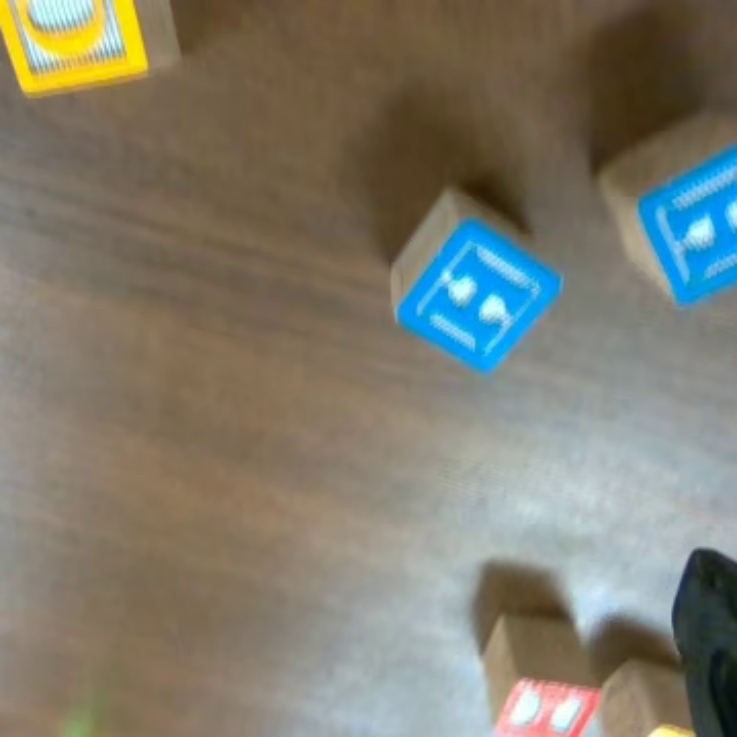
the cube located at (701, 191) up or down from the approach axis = up
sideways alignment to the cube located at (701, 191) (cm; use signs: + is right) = 9
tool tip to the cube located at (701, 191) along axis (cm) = 8
